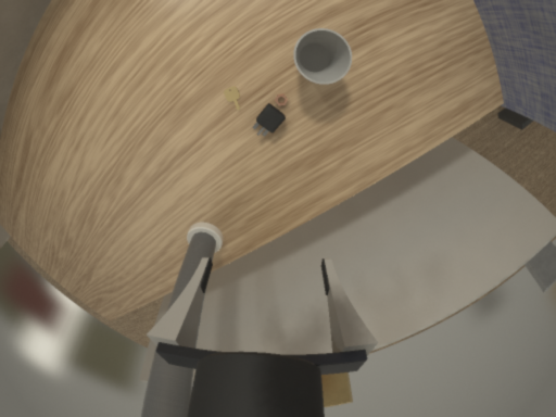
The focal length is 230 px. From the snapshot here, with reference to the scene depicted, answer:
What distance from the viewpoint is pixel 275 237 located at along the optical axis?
1.852 ft

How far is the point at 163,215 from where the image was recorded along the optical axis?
0.522 metres

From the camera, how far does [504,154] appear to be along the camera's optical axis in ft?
4.451

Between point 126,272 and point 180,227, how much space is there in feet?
1.110

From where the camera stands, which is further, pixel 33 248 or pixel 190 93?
pixel 33 248

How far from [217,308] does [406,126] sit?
964 millimetres

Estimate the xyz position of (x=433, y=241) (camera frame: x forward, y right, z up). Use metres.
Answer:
(0.559, 0.443, -0.094)

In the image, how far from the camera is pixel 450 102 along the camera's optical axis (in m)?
0.366

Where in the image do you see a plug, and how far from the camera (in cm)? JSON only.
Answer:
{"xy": [269, 119], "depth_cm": 37.2}

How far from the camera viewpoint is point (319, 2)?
278 mm

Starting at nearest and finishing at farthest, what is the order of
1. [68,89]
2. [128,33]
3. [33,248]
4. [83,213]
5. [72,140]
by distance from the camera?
[128,33] < [68,89] < [72,140] < [83,213] < [33,248]

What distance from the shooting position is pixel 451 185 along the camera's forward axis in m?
0.632

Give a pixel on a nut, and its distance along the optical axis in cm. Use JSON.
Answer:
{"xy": [282, 103], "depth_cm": 37.7}

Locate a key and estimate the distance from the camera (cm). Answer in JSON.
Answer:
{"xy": [232, 96], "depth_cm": 37.2}

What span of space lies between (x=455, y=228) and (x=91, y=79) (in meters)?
0.972

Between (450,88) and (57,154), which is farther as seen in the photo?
(57,154)

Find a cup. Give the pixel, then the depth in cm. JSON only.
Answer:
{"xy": [323, 55], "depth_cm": 33.2}

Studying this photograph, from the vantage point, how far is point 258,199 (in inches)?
19.73

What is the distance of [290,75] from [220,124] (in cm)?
15.4

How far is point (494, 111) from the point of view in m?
1.155

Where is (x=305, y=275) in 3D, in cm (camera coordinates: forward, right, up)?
(78.8, 9.6, -23.3)
